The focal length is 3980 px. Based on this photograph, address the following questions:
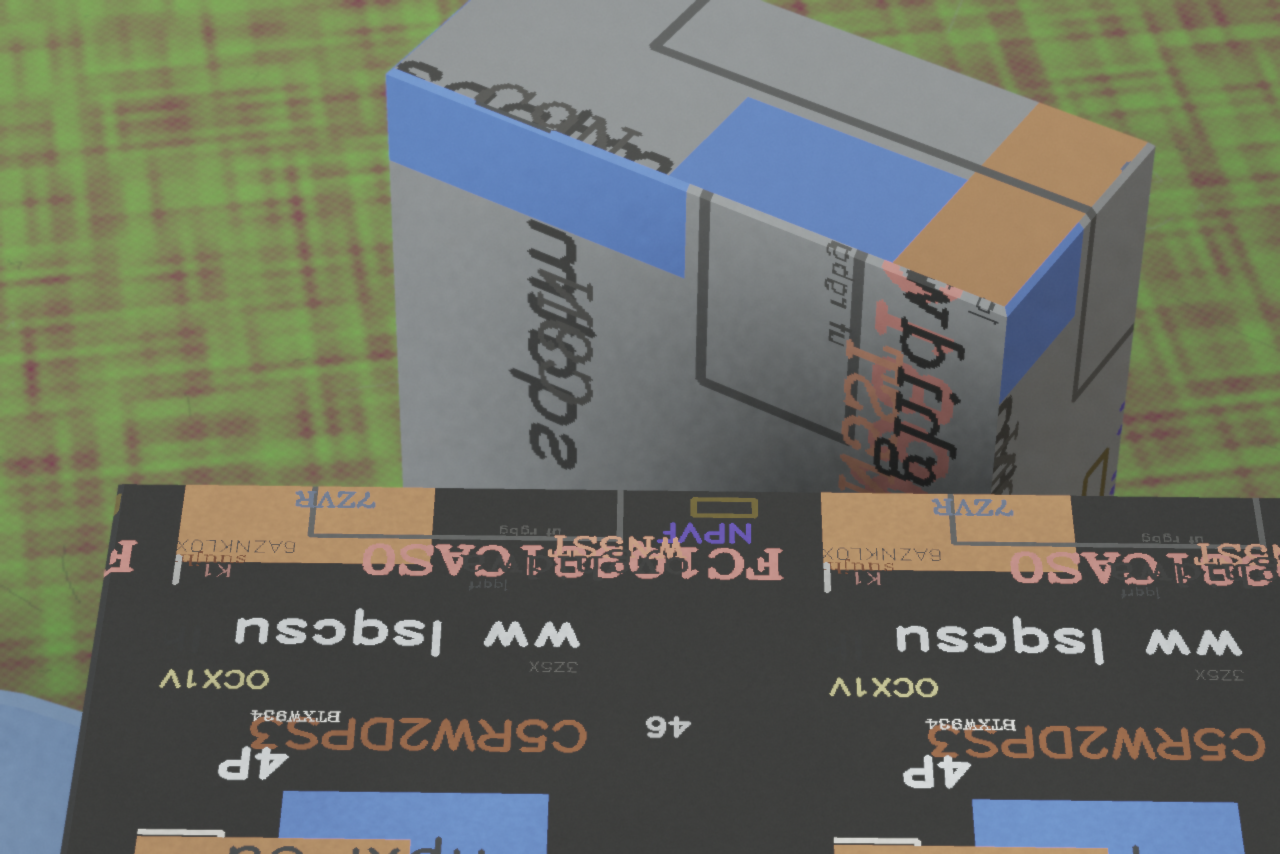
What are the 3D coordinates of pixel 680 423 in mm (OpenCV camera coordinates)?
(5, 0, 531)

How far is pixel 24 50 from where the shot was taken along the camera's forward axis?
2.708ft

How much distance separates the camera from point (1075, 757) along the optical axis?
0.385 metres

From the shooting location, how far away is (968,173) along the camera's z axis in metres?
0.507

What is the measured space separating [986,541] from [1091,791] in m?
0.036

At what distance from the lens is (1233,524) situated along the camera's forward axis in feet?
1.345

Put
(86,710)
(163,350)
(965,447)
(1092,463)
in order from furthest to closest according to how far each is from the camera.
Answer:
(163,350)
(1092,463)
(965,447)
(86,710)

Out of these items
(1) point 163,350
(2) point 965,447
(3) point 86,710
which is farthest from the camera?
(1) point 163,350

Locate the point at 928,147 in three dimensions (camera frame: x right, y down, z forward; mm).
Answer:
(37, -36, 511)

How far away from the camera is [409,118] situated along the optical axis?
525mm

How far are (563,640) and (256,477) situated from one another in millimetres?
338

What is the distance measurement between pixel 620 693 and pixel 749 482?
0.465 ft

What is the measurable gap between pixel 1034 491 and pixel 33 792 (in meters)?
0.194

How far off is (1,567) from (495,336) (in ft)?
0.644

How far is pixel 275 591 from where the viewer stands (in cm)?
40.1

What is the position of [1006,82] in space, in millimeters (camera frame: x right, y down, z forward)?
(76, -71, 820)

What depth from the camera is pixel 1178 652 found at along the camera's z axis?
15.59 inches

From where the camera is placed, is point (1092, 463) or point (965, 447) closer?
point (965, 447)

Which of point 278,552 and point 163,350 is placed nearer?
point 278,552

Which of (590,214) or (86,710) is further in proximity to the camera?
(590,214)

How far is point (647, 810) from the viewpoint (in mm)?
379

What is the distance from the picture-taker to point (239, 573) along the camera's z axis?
403mm

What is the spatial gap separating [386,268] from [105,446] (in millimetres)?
72
